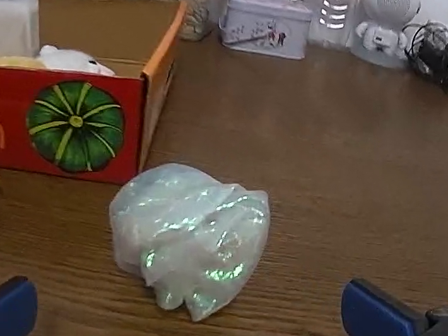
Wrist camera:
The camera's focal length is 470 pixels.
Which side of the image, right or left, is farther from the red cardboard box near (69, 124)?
right
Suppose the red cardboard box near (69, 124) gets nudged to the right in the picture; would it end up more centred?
yes
